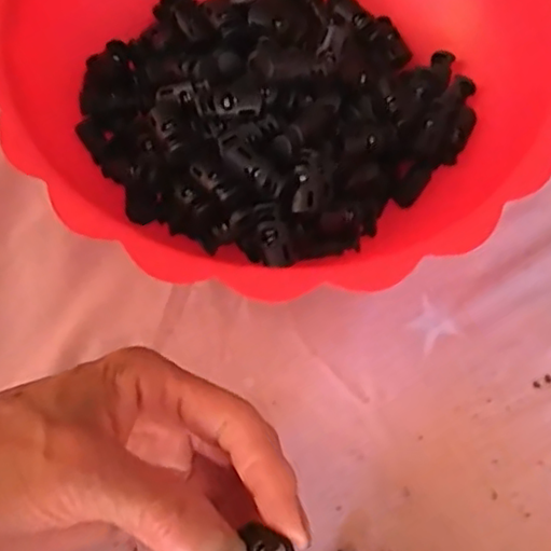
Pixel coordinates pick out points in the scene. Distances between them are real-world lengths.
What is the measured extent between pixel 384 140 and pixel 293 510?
0.543 feet

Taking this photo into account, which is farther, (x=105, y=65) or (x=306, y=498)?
(x=105, y=65)

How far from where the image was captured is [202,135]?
29.8 centimetres

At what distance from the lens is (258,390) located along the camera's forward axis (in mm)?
302

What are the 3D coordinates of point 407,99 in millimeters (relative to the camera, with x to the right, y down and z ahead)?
(61, -81, 319)

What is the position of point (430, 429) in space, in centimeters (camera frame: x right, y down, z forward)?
(6.6, 6.5, 30.0)

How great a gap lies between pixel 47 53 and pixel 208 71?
7.3cm

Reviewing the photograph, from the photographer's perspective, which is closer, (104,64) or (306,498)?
(306,498)

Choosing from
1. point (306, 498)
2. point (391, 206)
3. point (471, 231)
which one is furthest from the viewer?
point (391, 206)

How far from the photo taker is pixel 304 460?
29.4 centimetres

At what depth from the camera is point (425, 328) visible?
314mm

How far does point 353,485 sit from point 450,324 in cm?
8.3

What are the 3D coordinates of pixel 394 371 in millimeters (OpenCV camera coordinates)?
(52, 42, 308)

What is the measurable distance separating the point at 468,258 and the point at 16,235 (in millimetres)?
211

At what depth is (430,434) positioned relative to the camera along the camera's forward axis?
299mm

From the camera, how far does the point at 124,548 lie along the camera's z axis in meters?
0.280

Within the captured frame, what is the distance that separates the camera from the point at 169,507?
214 millimetres

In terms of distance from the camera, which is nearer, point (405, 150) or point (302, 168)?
point (302, 168)

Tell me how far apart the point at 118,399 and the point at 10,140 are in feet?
0.350

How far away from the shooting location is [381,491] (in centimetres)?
29.1

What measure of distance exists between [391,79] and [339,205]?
0.259ft

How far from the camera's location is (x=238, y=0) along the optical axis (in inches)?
12.99

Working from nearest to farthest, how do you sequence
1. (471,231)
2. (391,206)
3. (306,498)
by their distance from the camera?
(471,231) < (306,498) < (391,206)
